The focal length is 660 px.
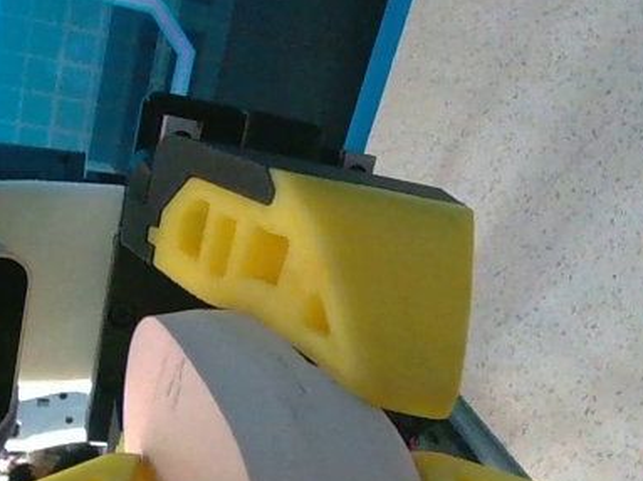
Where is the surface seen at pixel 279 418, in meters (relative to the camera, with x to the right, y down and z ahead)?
(-0.005, 0.020, 0.074)

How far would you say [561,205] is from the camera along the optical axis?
1.556 ft

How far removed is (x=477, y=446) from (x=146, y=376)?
47.0cm

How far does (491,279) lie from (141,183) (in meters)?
0.434

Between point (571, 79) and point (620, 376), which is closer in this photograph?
point (620, 376)

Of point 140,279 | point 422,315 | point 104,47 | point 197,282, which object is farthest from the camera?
point 104,47

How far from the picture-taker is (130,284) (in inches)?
5.77

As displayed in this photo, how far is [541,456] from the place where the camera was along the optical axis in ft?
1.506

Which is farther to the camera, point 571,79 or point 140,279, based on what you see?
point 571,79

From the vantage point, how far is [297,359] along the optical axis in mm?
89

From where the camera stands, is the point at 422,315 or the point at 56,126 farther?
the point at 56,126

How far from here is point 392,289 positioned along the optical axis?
0.092 m

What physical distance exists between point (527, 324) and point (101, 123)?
497 mm

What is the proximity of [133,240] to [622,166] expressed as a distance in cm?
37.7

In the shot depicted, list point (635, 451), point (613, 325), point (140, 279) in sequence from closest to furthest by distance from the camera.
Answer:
point (140, 279) < point (635, 451) < point (613, 325)

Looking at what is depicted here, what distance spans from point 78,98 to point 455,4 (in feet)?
1.326

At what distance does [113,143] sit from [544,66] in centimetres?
46.4

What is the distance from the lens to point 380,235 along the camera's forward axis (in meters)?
0.094

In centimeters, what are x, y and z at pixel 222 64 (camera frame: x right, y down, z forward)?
(-11.3, -20.0, 73.9)

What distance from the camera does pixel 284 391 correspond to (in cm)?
7.8

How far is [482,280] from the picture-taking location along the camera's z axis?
1.769 feet

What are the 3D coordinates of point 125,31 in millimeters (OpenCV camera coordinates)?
(-211, -225, 689)

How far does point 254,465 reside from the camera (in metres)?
0.069
